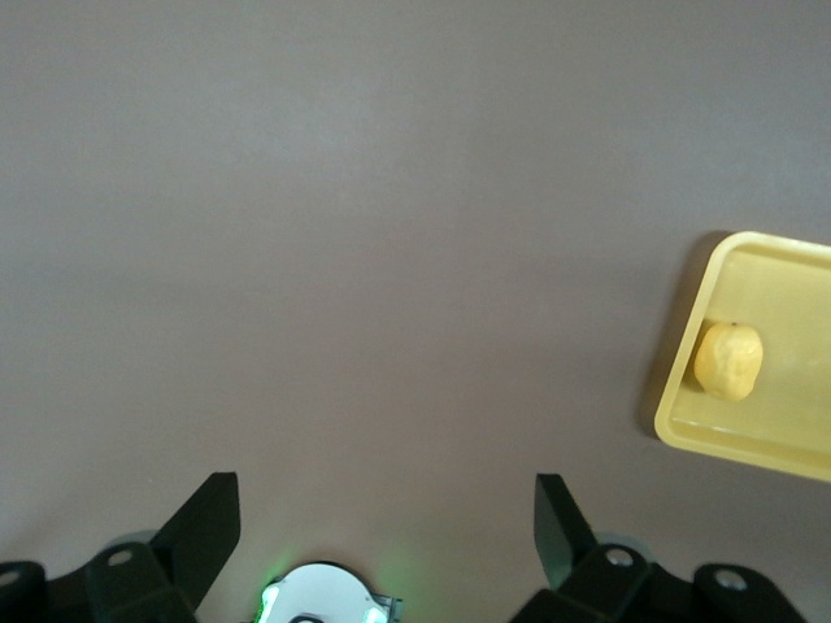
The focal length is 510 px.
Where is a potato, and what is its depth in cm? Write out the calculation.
Location: (727, 360)
Edges: (716, 396), (740, 324)
Apparent size = √((740 - 716)² + (396 - 324)²) = 76 px
Real size ≈ 8.4 cm
Depth = focal length · real size / apparent size = 510 · 8.4 / 76 = 56.4 cm
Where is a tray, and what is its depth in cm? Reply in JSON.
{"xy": [779, 448], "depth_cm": 59.9}
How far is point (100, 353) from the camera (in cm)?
69.0
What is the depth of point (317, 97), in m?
0.579
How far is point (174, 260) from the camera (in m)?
0.644
